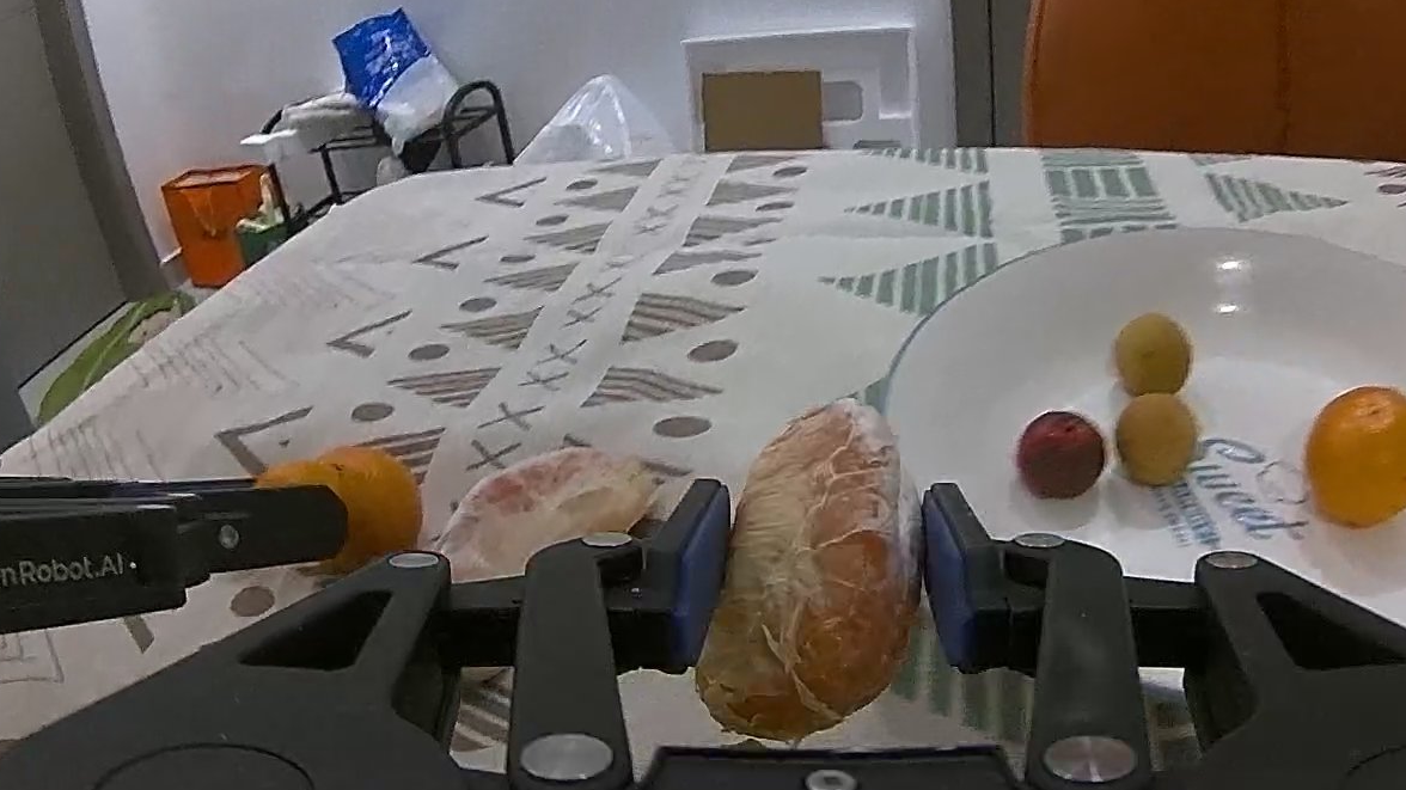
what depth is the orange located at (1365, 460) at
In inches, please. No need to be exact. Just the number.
8
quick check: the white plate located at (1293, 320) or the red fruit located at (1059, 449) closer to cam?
red fruit
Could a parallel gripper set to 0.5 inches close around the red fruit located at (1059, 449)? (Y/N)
N
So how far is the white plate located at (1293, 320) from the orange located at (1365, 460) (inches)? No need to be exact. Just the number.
3
